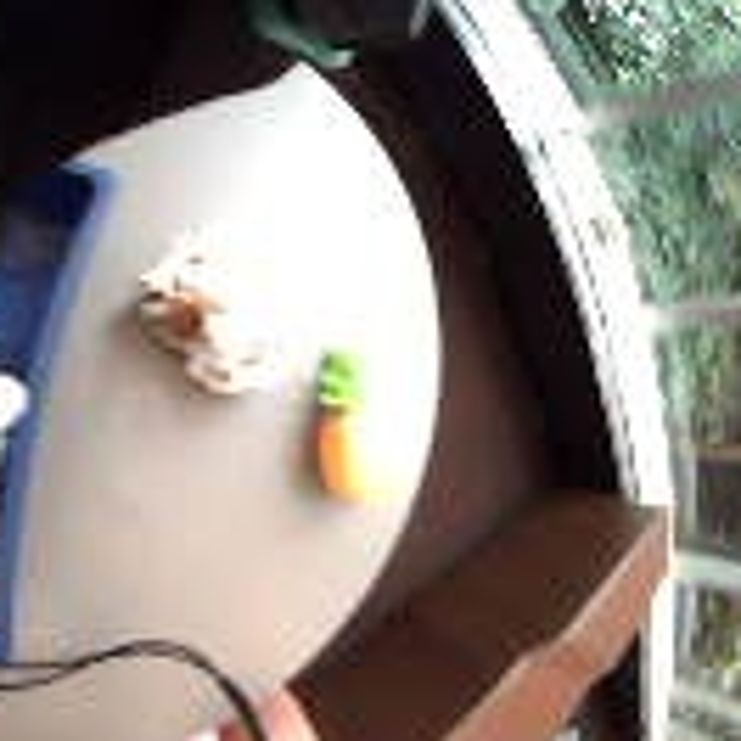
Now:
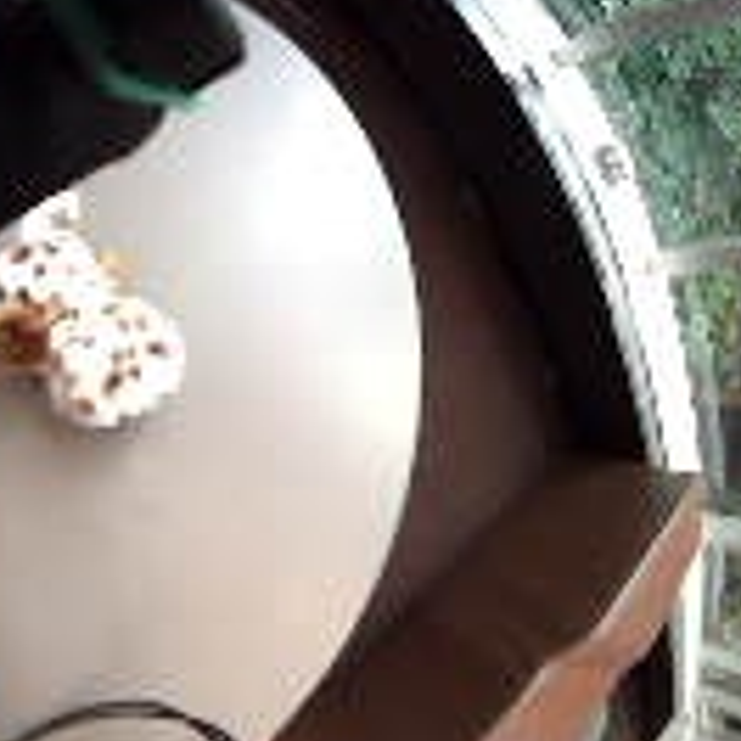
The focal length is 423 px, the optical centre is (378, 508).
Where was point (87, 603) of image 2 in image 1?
[166, 528]
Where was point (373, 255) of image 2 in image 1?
[409, 293]
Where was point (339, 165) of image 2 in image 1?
[391, 222]
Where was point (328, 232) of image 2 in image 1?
[379, 272]
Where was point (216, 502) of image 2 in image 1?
[279, 462]
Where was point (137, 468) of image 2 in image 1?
[225, 426]
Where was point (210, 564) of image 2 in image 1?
[268, 510]
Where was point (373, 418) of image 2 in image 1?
[399, 416]
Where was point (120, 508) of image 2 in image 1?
[207, 454]
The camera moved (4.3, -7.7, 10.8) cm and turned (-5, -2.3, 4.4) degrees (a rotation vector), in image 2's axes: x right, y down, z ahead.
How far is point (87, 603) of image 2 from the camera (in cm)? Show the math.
Same point in image 1: (166, 528)
Lens distortion: too large to triangulate
Depth ≈ 29.9 cm
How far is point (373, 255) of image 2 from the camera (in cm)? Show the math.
Same point in image 1: (409, 293)
Lens distortion: too large to triangulate
Depth ≈ 37.7 cm
